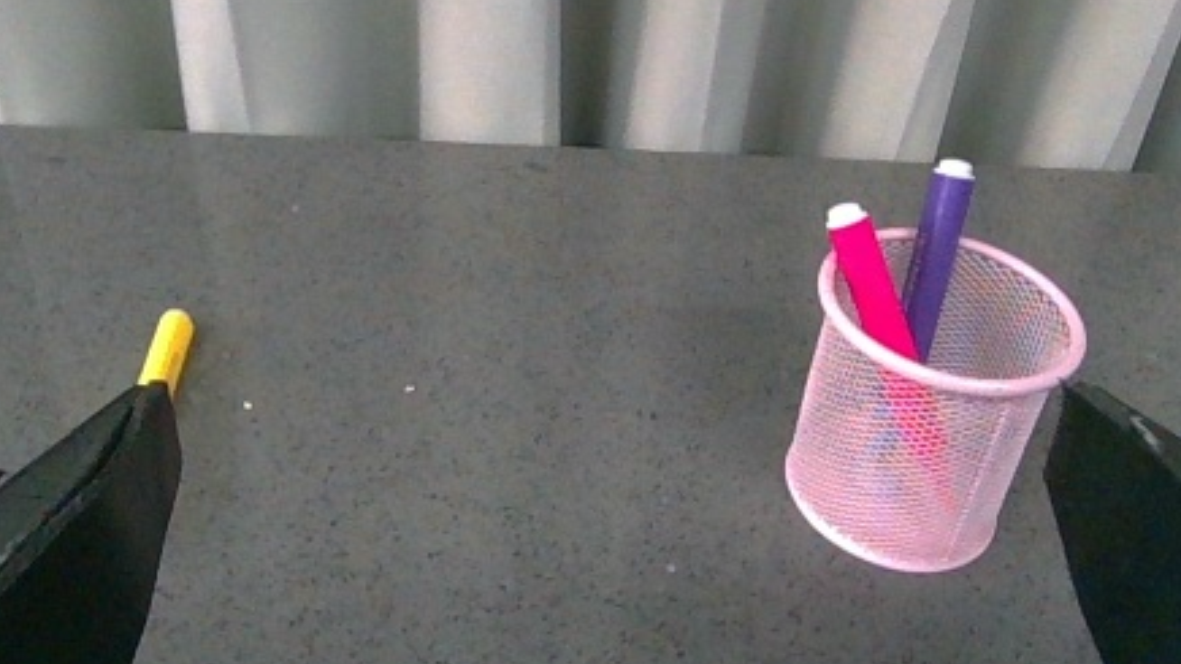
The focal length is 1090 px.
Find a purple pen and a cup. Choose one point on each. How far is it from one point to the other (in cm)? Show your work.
Purple pen: at (952, 182), depth ≈ 35.6 cm
Cup: at (903, 453), depth ≈ 36.9 cm
Difference in the image plane ≈ 9.3 cm
Depth difference = 36.9 − 35.6 = 1.3 cm
Straight-line distance = √(difference in the image plane² + depth difference²) = √(9.3² + 1.3²) = 9.4 cm
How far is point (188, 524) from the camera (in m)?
0.401
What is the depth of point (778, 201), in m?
0.626
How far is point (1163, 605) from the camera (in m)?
0.084
